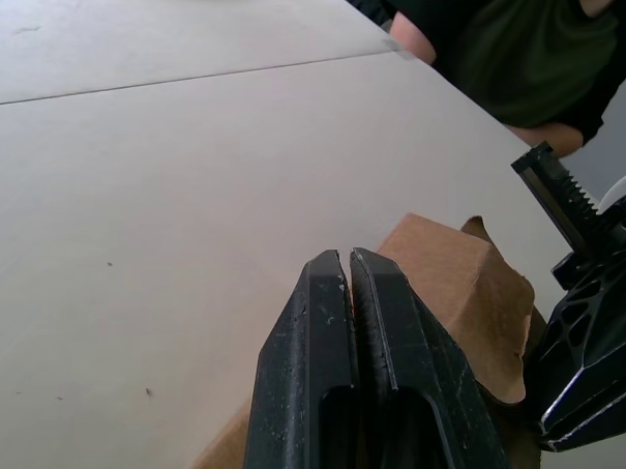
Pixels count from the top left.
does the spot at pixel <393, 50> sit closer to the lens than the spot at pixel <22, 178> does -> No.
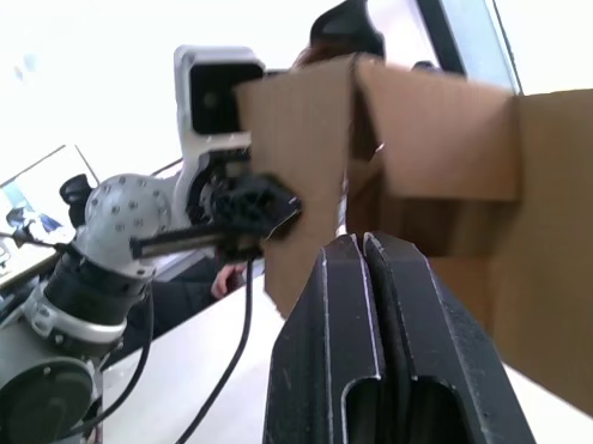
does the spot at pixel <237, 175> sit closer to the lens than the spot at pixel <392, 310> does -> No.
